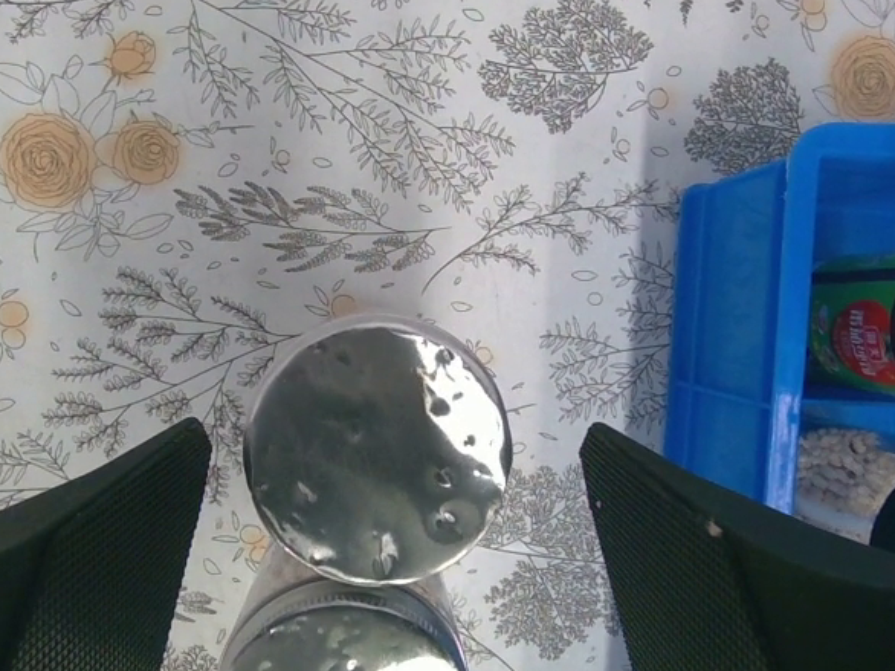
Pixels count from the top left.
Does the silver-lidded jar near 378,433 measure wider than 0.1 meters across? Answer yes or no.
No

I'd like the distance from the camera to the silver-lidded jar near 378,433. In metres, please.
It's 0.135 meters away.

